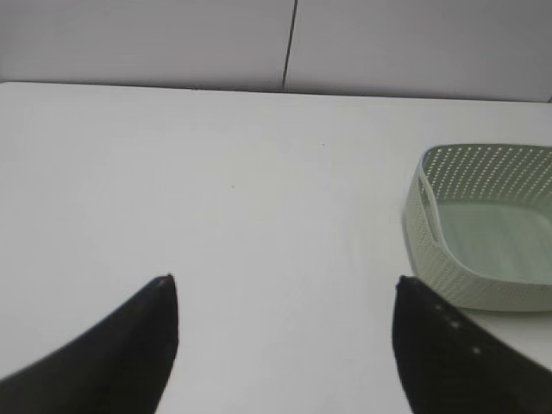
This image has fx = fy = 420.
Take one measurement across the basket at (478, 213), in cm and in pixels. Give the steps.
Real size ~ 17.6 cm
Edge pixels: (478, 144), (478, 308)
Size in pixels = 308 - 144 = 164 px
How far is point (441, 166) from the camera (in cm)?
47.3
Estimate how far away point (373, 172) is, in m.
0.537
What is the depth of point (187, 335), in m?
0.392
